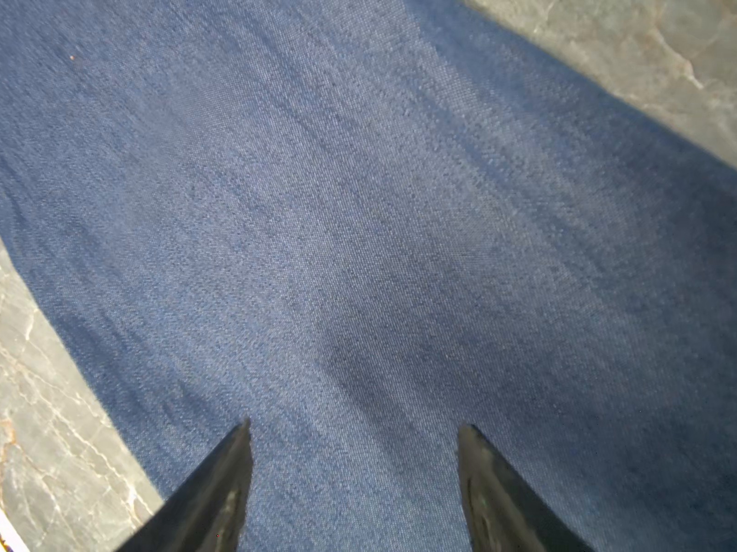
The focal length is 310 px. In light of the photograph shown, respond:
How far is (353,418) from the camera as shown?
130 mm

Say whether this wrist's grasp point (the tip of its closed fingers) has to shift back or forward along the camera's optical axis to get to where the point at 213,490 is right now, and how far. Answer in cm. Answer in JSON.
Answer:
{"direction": "back", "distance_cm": 3.0}

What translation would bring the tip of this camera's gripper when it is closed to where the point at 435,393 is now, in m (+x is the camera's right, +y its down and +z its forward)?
(0.033, -0.005, 0.029)

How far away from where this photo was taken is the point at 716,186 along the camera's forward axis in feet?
0.344

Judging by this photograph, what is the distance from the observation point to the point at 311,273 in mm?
126

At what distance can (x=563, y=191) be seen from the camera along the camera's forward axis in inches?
4.35

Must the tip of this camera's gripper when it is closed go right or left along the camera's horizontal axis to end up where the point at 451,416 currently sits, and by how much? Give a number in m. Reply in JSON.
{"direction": "right", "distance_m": 0.039}

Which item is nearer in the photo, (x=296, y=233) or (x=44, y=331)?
(x=296, y=233)

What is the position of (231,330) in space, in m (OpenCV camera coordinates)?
(-0.061, 0.023, 0.134)

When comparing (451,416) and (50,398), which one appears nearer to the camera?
(451,416)

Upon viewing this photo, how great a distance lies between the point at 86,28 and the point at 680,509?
0.299 m

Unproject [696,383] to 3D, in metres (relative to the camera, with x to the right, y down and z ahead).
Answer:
(0.109, 0.034, 0.111)

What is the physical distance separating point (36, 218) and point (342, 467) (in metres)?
0.188

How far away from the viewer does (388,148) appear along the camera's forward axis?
116mm

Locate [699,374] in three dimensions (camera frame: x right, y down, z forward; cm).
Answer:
(11.0, 3.1, 11.1)

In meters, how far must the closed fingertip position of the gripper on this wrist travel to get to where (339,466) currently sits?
0.047

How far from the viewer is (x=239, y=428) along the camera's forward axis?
8.4 centimetres

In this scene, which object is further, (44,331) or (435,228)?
(44,331)

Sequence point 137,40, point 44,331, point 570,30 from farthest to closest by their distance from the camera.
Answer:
point 44,331, point 137,40, point 570,30

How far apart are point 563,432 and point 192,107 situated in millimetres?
190

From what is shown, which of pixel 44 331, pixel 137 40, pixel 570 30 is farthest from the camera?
pixel 44 331

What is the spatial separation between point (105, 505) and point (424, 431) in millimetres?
176

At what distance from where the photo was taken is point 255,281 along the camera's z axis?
0.130 meters

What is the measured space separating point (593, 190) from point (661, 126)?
2.6cm

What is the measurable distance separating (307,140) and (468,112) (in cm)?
6.1

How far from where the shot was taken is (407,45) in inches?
4.41

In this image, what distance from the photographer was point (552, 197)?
111 mm
